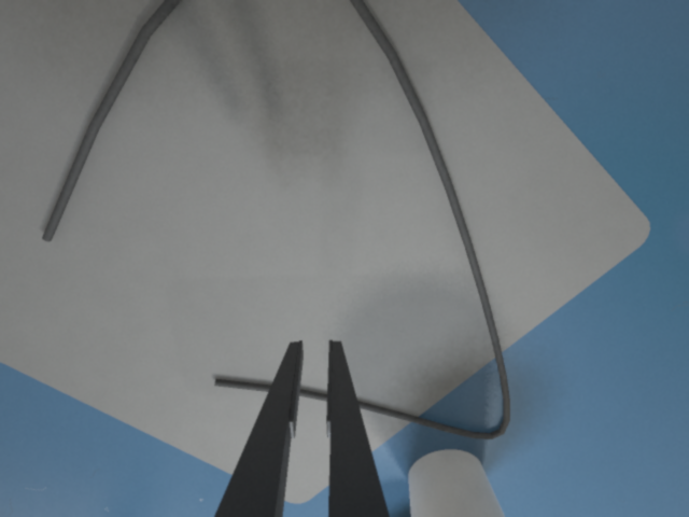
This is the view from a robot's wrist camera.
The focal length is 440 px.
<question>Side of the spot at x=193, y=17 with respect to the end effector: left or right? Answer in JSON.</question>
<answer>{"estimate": "left"}</answer>
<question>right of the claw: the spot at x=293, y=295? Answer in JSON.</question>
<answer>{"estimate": false}</answer>
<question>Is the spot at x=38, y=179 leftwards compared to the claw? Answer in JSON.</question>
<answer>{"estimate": true}</answer>
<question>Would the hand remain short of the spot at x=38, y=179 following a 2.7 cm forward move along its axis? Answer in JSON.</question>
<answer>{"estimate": true}</answer>
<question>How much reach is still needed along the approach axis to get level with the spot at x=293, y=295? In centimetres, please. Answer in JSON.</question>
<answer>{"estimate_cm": 5.7}</answer>
